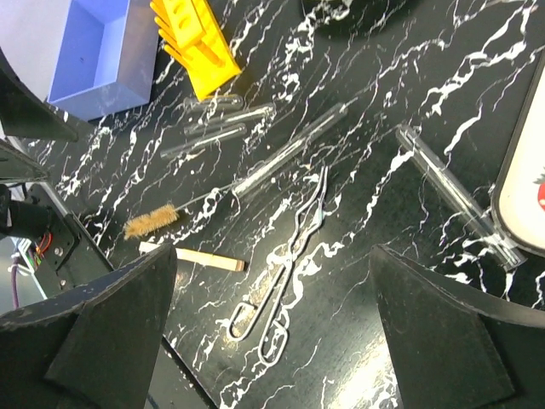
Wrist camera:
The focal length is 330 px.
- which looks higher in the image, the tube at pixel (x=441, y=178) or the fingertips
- The tube at pixel (x=441, y=178)
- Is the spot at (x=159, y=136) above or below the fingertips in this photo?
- Above
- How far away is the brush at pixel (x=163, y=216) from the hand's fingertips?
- About 36.4 centimetres
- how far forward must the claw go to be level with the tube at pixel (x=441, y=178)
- About 16.5 centimetres
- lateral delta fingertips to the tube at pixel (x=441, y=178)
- Right by 17.5 centimetres
